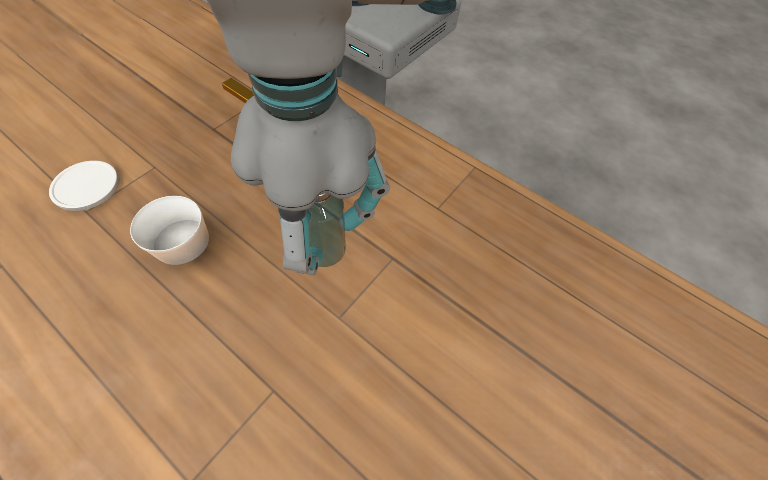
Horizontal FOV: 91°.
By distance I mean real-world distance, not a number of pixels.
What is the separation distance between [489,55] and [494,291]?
2.16 m

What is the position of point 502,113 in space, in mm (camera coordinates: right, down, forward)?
(644, -688, 2040)

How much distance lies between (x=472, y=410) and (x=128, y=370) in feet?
1.51

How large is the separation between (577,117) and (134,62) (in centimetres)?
204.6

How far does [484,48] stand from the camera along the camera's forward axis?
7.696 feet

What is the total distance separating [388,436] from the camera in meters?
0.48

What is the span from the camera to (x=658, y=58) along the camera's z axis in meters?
2.39

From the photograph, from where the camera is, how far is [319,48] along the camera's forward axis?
21.8 cm

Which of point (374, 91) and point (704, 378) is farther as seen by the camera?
point (374, 91)

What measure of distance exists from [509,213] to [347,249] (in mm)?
296

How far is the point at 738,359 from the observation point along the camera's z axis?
1.816ft

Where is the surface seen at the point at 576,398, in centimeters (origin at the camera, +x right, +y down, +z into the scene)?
(26.3, 21.7, 51.3)

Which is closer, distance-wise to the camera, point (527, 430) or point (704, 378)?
point (527, 430)

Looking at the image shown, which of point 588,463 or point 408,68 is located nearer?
point 588,463

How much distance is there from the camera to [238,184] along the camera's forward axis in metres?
0.67

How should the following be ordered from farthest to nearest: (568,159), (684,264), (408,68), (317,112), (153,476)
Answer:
(408,68), (568,159), (684,264), (153,476), (317,112)

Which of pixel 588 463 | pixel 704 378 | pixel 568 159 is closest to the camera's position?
pixel 588 463

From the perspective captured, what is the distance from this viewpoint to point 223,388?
0.49 meters

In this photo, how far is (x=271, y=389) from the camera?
49.7cm

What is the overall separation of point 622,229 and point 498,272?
4.578ft

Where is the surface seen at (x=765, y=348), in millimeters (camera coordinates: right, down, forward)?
(574, 163, 565)

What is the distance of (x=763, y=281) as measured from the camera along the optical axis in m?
1.58

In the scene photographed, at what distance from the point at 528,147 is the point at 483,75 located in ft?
1.94
